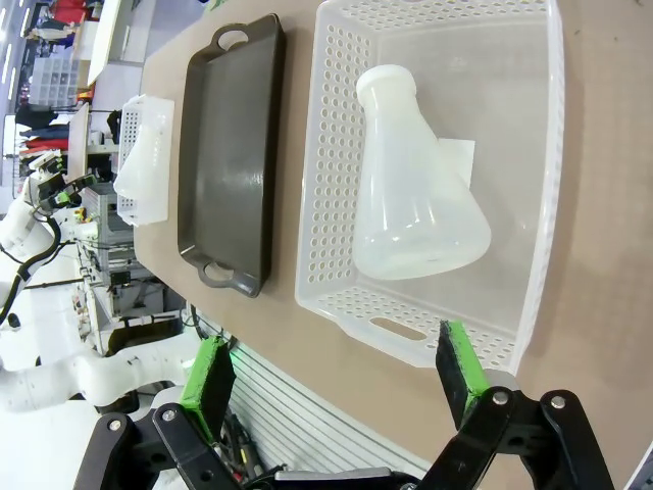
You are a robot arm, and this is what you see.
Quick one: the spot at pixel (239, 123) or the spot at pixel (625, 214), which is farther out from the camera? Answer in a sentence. The spot at pixel (239, 123) is further away.
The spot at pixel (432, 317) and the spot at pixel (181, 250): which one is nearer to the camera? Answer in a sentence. The spot at pixel (432, 317) is closer.
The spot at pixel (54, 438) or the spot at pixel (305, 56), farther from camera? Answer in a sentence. My answer is the spot at pixel (54, 438).
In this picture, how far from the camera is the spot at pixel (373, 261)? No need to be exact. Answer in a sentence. The depth is 270 mm.
